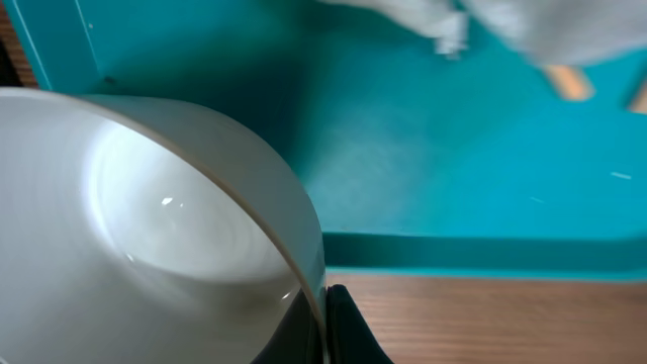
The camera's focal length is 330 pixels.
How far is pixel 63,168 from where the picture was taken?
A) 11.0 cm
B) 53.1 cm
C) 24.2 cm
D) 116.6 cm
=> A) 11.0 cm
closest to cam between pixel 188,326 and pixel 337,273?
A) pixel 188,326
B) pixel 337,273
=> A) pixel 188,326
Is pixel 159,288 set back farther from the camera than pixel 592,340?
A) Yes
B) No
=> B) No
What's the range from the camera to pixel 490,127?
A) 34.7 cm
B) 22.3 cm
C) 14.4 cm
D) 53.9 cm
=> C) 14.4 cm
